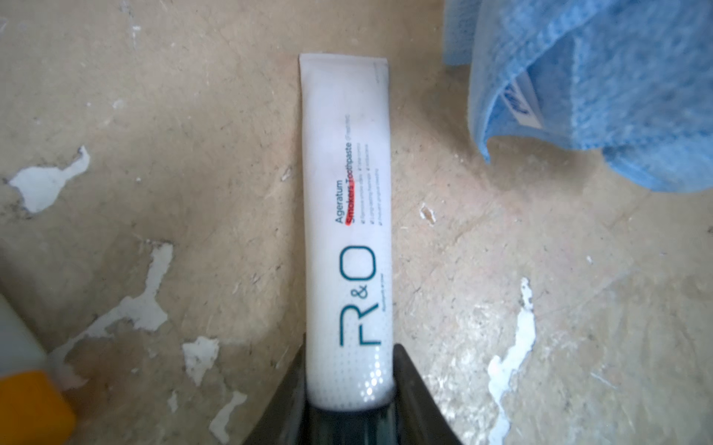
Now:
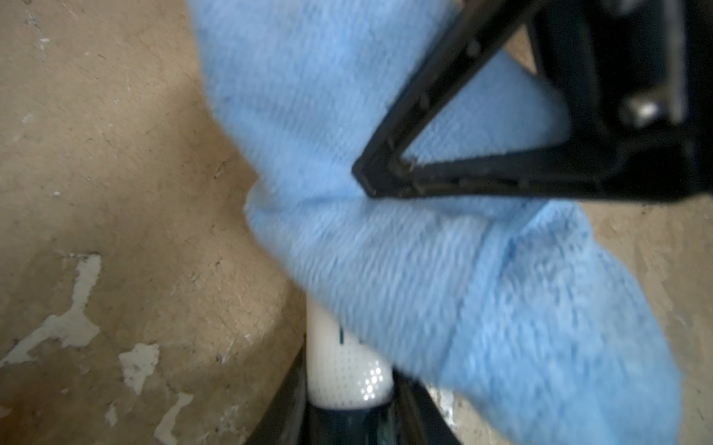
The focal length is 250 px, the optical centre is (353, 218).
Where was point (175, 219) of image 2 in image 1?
[242, 218]
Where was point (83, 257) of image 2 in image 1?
[158, 245]
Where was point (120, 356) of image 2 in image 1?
[184, 346]
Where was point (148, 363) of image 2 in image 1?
[208, 357]
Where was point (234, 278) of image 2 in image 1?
[293, 285]
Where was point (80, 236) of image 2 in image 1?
[156, 223]
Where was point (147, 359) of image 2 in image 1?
[207, 352]
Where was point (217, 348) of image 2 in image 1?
[272, 353]
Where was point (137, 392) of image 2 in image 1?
[197, 383]
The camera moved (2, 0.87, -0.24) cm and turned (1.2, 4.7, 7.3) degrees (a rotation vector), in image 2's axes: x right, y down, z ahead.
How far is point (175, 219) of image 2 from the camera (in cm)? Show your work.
Same point in image 1: (242, 218)
Lens distortion: small
Corrected for the turn = (242, 218) rotated by (-1.2, -4.7, -7.3) degrees = (218, 239)
Disparity in x = 218 − 175 = 43 px
Pixels from centre = 218 − 353 = -135 px
Depth = (focal length × move right − pixels from centre × move ahead) ÷ disparity = (250 × 2 − (-135) × (-0.24)) ÷ 43 = (500 − 32.4) ÷ 43 = 467.6 ÷ 43 = 10.9 cm
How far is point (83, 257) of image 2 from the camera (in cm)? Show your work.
Same point in image 1: (158, 245)
Lens distortion: small
Corrected for the turn = (158, 245) rotated by (-1.2, -4.7, -7.3) degrees = (128, 280)
Disparity in x = 128 − 83 = 45 px
Pixels from centre = 128 − 353 = -225 px
Depth = (focal length × move right − pixels from centre × move ahead) ÷ disparity = (250 × 2 − (-225) × (-0.24)) ÷ 45 = (500 − 54) ÷ 45 = 446 ÷ 45 = 9.9 cm
